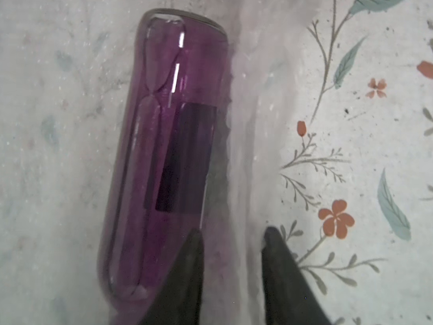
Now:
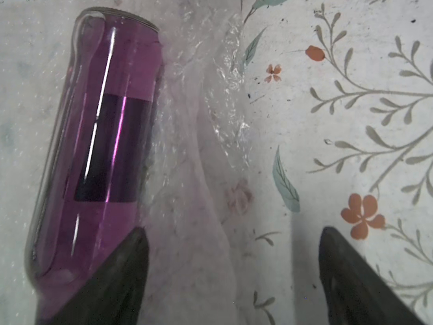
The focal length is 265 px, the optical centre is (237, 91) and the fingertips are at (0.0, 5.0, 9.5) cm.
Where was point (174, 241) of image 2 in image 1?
[257, 259]
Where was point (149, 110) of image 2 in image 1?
[218, 117]
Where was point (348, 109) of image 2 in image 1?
out of view
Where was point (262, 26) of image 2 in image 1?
[361, 34]
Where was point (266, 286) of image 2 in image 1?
[371, 313]
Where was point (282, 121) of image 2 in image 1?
[388, 141]
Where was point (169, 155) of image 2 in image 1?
[247, 168]
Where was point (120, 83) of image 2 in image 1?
[195, 91]
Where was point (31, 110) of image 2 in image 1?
[78, 107]
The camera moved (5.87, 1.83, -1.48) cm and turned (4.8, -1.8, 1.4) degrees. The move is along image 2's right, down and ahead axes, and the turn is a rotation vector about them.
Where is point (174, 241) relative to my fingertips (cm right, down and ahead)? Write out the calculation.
Same point in image 1: (257, 259)
Lens distortion: small
Without the rotation = (257, 259) rotated by (-4.8, 1.8, -1.4) degrees = (272, 292)
Disparity in x = 272 - 174 = 98 px
Pixels from centre = 272 - 237 = 35 px
Depth = (focal length * move right - pixels from centre * move ahead) / disparity = (265 * 5.87 - 35 * (-1.48)) / 98 = (1555.55 - (-51.8)) / 98 = 1607.35 / 98 = 16.4 cm
Right of the camera ≈ -3.9 cm
Down from the camera ≈ 8.7 cm
Offset = (right, down, depth) - fingertips = (-3.9, 8.7, 16.4) - (0.0, 5.0, 9.5) = (-3.9, 3.7, 6.9) cm
Would the fingertips close on that exact spot? no
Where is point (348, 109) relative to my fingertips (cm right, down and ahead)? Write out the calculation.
Same point in image 1: out of view, so can't triangulate
Depth by eye ≈ 13.5 cm
Right of the camera = (x - centre x) * depth / focal length = (348 - 237) * 13.5 / 265 = 5.7 cm
Down from the camera = (y - centre y) * depth / focal length = (109 - 91) * 13.5 / 265 = 0.9 cm
Offset = (right, down, depth) - fingertips = (5.7, 0.9, 13.5) - (0.0, 5.0, 9.5) = (5.7, -4.1, 4.0) cm
Would the fingertips close on that exact spot? no
